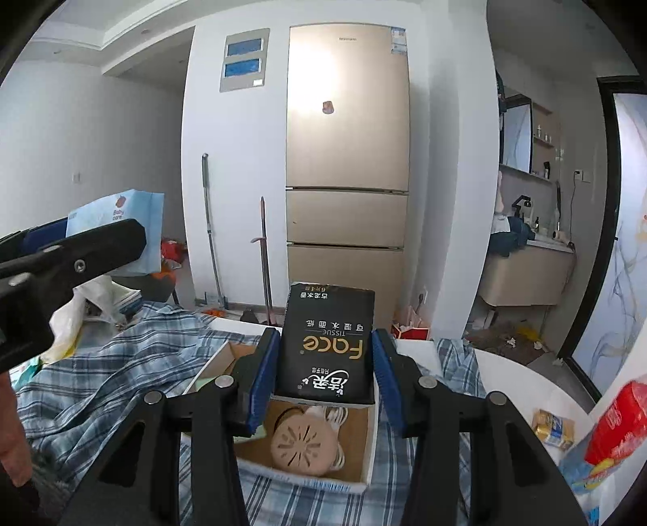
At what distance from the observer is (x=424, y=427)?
6.0cm

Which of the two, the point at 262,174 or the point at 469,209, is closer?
the point at 469,209

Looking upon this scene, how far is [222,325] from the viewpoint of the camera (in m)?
0.485

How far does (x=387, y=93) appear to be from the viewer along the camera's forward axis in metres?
0.815

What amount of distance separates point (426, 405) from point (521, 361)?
192.7 centimetres

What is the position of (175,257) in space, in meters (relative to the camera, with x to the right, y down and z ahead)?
(-1.767, -0.149, 2.610)

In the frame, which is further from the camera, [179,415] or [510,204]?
[510,204]

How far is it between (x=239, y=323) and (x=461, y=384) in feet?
1.447

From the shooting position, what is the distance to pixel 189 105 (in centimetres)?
131.8

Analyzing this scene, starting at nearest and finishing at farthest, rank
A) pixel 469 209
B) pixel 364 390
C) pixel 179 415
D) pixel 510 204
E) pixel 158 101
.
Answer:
pixel 179 415 < pixel 364 390 < pixel 469 209 < pixel 510 204 < pixel 158 101

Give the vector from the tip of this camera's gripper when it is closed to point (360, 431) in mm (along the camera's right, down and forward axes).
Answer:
(48, 173, 143)

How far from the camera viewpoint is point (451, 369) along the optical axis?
0.360 metres

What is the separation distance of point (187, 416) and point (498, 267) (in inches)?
57.24

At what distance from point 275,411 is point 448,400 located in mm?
296

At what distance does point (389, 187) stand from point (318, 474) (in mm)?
998

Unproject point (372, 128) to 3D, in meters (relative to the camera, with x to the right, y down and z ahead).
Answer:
(0.204, -0.578, 0.886)

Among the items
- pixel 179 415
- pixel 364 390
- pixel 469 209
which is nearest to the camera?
pixel 179 415

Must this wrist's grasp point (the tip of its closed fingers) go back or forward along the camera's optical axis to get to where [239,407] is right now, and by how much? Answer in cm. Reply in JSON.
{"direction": "back", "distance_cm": 5.9}

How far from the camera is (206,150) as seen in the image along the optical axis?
144.9cm

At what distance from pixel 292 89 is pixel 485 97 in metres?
0.926

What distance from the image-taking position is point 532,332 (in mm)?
1528

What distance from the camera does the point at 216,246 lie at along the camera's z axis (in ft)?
5.594

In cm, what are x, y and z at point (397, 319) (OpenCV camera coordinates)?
(46.5, 30.8, 148.3)

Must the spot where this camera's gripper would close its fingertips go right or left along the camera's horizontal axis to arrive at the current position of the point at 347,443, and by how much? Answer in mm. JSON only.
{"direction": "right", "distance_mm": 29}

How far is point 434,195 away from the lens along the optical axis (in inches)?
50.77

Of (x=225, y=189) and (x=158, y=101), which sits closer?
(x=225, y=189)

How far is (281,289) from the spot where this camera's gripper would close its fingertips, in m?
1.684
